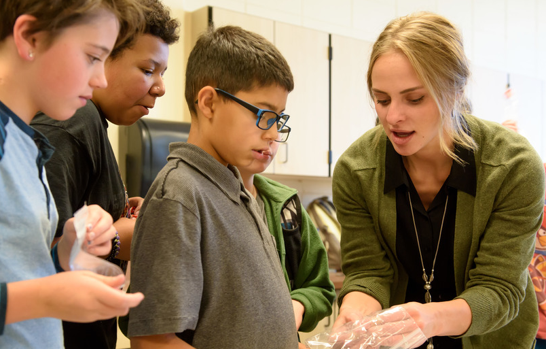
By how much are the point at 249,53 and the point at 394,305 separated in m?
0.75

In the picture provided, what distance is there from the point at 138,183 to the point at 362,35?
1961 millimetres

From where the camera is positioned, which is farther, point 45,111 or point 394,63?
point 394,63

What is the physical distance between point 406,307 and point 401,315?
1.0 inches

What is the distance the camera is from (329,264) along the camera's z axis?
9.31 ft

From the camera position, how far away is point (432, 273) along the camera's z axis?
4.46ft

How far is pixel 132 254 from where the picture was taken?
2.89 feet

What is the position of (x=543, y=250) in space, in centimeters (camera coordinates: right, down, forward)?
(95, 27, 193)

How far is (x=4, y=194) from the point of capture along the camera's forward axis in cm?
65

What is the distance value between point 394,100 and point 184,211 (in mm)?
605

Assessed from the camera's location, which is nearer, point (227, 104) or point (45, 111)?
point (45, 111)

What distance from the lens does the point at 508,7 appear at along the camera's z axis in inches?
173

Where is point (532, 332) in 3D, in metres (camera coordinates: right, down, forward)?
(0.65, 0.40, 1.38)

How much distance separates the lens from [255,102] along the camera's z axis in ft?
3.46

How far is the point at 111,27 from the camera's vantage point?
764 millimetres

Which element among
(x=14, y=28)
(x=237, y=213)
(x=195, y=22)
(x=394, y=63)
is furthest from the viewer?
(x=195, y=22)

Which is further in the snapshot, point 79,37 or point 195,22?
point 195,22

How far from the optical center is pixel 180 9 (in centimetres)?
277

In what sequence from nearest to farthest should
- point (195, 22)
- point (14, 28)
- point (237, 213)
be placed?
point (14, 28), point (237, 213), point (195, 22)

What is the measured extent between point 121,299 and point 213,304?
289 mm

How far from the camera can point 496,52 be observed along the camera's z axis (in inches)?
171

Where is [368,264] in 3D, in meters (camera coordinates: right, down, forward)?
(0.24, 0.23, 1.39)

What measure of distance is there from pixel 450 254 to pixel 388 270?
0.52 ft
